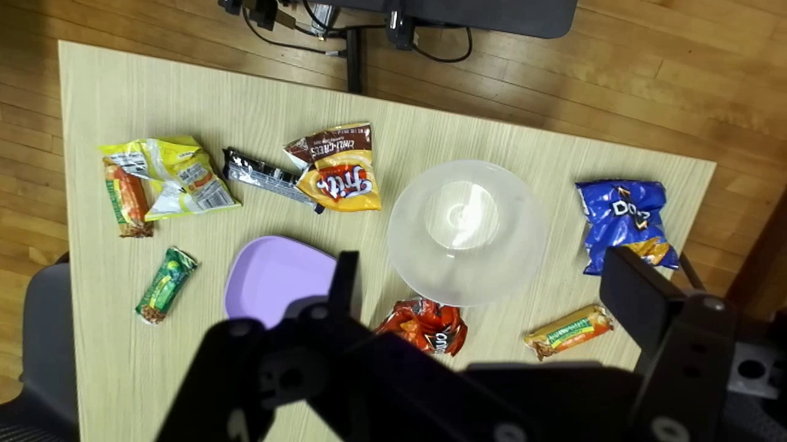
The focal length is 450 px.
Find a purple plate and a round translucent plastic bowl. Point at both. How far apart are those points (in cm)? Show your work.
Purple plate: pixel (283, 271), depth ≈ 69.5 cm
Round translucent plastic bowl: pixel (465, 224), depth ≈ 65.6 cm
Offset across the image ≈ 28.5 cm
Depth offset = 69.5 - 65.6 = 3.9 cm
Distance = √(offset across the image² + depth offset²) = √(28.5² + 3.9²) = 28.8 cm
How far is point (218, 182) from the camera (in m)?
0.641
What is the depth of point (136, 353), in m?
0.761
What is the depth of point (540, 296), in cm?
68.2
